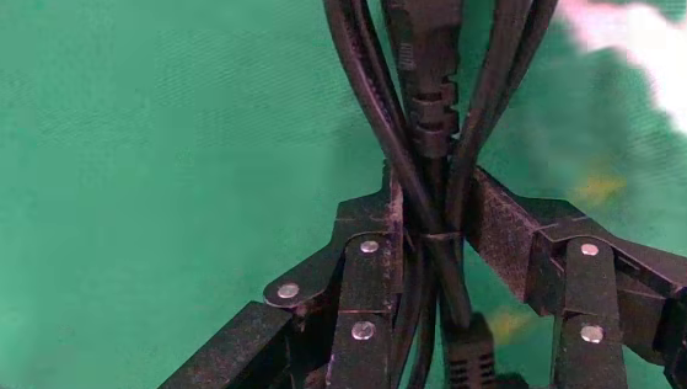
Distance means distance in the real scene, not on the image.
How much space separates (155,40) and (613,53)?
17.5 centimetres

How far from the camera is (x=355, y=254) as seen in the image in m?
0.119

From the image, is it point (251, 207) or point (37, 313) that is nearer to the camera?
point (251, 207)

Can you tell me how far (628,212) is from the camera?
171 millimetres

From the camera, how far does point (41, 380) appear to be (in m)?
0.363

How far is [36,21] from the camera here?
0.248 metres

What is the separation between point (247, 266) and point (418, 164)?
0.135 m

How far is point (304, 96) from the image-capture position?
207mm

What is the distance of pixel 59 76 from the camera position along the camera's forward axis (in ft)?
0.837

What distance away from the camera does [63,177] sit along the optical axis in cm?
28.2

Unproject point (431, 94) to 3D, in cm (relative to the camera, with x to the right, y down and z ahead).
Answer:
(2.3, -2.5, 13.3)

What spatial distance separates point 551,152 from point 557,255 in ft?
0.216

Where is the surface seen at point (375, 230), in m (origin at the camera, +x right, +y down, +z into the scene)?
(0.008, 0.009, 0.127)

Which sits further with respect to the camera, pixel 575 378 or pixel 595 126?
pixel 595 126

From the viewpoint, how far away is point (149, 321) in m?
0.298

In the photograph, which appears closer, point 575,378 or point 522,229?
point 575,378

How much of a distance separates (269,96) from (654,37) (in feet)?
0.452
